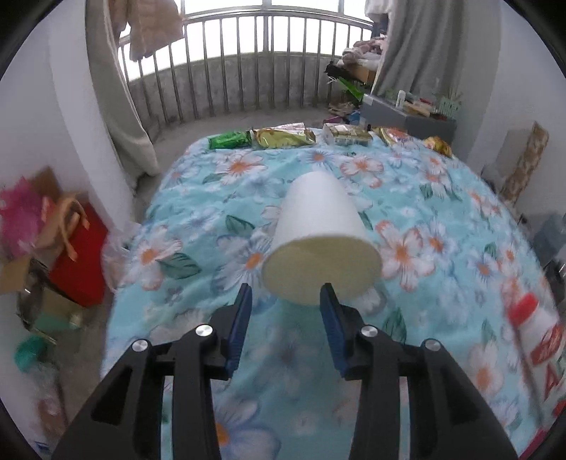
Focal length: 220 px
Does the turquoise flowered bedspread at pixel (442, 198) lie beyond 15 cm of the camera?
yes
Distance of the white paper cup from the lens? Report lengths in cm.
10.9 cm
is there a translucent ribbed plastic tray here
no
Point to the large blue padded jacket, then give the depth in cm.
large blue padded jacket not found
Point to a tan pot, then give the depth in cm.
can't see any tan pot
